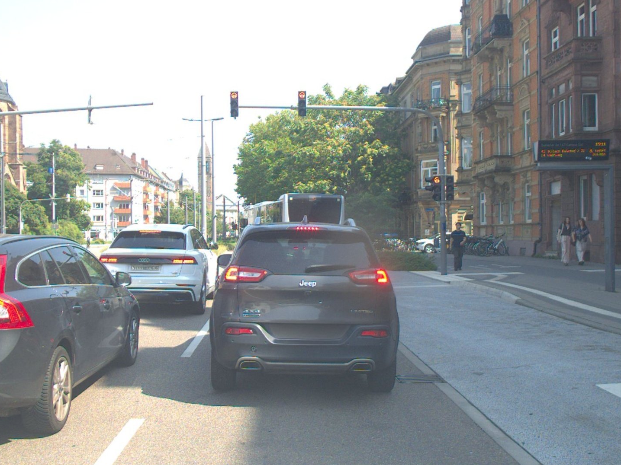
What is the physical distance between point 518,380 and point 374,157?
62.7 m

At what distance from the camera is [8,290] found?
4.85 m

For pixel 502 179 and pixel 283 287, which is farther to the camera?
pixel 502 179

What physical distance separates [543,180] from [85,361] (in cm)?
3280

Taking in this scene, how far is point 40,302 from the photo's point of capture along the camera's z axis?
4816 millimetres

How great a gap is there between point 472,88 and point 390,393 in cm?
4321

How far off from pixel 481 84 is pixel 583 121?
17731mm

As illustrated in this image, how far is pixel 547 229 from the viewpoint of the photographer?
115 feet

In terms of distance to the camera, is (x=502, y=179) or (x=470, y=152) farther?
(x=470, y=152)

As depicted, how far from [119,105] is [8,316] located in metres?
19.3

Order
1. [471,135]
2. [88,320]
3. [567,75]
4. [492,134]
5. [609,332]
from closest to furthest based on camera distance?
[88,320], [609,332], [567,75], [492,134], [471,135]

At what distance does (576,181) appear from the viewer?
102 feet

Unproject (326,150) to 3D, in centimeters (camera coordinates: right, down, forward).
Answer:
(138, -694, 6207)

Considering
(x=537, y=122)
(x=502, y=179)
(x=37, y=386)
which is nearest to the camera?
(x=37, y=386)

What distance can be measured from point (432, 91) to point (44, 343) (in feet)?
199

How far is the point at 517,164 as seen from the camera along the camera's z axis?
127 ft

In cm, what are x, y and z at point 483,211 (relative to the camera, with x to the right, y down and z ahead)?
(1113, -132, 4545)

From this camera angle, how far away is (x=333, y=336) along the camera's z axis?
20.4ft

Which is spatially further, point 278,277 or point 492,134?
point 492,134

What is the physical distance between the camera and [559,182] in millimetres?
34058

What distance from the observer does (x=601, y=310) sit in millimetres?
12404

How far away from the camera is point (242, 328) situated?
5.97m

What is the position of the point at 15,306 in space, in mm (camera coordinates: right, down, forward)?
(-1997, 481, 4668)
